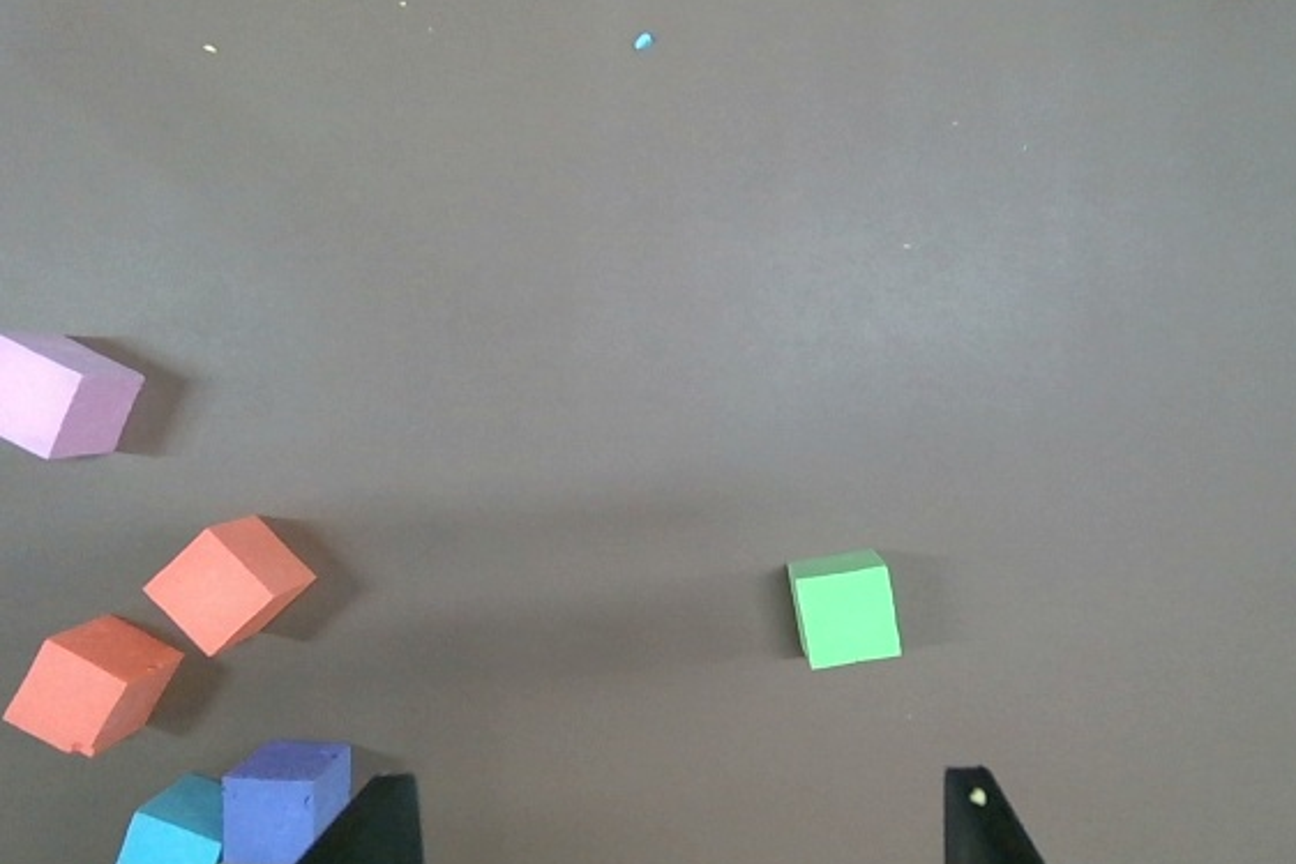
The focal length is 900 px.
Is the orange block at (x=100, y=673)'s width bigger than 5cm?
yep
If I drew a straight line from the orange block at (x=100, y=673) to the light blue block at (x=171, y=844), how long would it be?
12.1cm
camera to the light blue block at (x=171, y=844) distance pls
57.9cm
